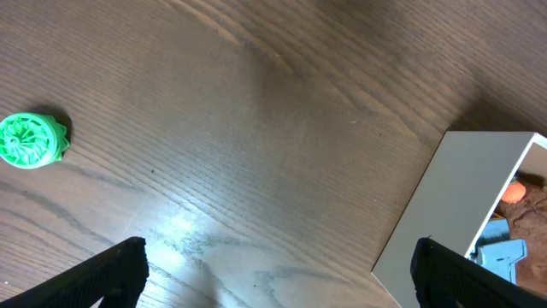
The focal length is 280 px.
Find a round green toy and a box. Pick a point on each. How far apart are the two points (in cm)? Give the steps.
Round green toy: pixel (35, 144), depth ≈ 25.2 cm
Box: pixel (479, 157), depth ≈ 25.3 cm
Difference in the image plane ≈ 40.9 cm
Depth difference = 25.3 - 25.2 = 0.1 cm
Total distance = √(difference in the image plane² + depth difference²) = √(40.9² + 0.1²) = 40.9 cm
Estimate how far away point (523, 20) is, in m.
0.313
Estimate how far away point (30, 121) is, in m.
0.253
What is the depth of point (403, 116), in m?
0.310
